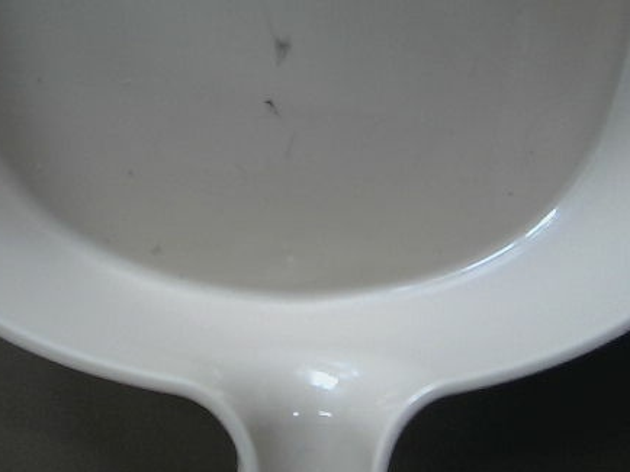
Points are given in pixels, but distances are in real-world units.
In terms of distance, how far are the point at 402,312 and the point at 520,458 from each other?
0.063m

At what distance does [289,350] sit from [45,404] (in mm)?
77

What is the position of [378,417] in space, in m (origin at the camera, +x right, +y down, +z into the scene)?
(0.015, 0.042, 0.159)

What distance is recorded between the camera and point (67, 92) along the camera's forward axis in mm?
188

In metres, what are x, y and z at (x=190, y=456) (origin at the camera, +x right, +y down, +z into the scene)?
(-0.037, 0.065, 0.197)

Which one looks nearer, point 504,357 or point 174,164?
point 504,357

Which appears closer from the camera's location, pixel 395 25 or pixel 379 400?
pixel 379 400

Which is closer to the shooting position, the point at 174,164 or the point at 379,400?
the point at 379,400

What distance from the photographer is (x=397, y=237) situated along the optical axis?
0.206m

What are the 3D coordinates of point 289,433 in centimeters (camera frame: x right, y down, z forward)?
(-0.6, 4.4, 15.2)

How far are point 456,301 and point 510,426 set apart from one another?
1.82 inches

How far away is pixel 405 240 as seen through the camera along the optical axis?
8.13 inches

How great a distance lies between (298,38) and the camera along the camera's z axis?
19.7 cm

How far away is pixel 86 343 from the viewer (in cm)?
15.4

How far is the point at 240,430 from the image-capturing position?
0.149 meters

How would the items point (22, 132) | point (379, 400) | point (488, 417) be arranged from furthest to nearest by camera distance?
point (488, 417) > point (22, 132) > point (379, 400)

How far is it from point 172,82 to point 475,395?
0.129 metres

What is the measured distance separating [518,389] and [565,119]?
3.28 inches

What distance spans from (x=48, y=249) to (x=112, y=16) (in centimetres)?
6.9

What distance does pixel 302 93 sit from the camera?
19.8 centimetres

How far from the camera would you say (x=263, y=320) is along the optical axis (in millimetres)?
183

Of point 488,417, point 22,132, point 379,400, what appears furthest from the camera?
point 488,417

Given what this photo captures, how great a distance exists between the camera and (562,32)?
8.29 inches
